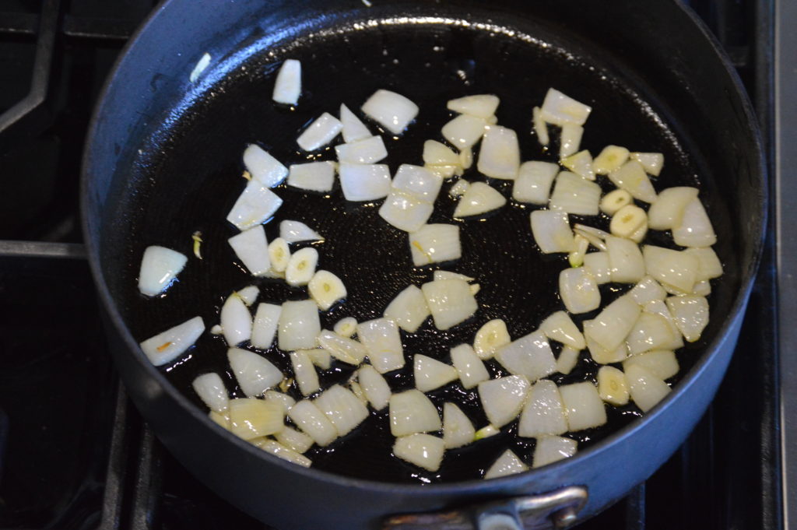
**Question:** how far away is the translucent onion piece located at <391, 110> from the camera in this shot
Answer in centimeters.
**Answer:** 53.0 cm

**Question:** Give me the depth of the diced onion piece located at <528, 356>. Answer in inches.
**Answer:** 18.8 in

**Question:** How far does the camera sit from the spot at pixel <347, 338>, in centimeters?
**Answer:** 48.0 cm

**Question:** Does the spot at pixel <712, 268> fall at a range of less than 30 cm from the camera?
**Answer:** no

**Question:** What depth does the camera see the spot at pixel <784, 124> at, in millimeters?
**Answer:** 504 mm

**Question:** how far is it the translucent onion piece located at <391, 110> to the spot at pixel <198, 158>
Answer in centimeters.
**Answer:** 8.4 cm

